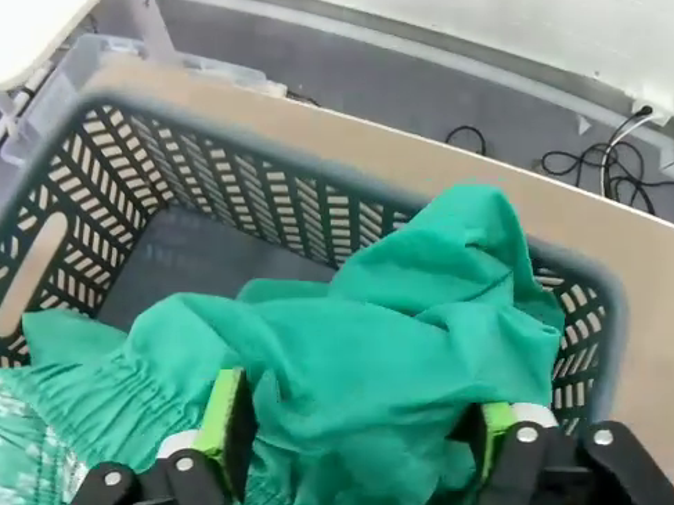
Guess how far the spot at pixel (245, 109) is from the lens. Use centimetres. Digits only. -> 38.9
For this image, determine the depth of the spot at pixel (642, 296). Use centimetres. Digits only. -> 31.5
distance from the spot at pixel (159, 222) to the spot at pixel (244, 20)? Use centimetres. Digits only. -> 150.9
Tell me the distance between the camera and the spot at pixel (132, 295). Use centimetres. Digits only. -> 33.6
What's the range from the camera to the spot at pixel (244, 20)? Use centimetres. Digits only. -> 162.1
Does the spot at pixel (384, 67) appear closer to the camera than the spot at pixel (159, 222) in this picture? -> No
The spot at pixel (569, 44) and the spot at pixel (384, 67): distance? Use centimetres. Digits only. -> 58.1
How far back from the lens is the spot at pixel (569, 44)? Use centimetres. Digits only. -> 125.7
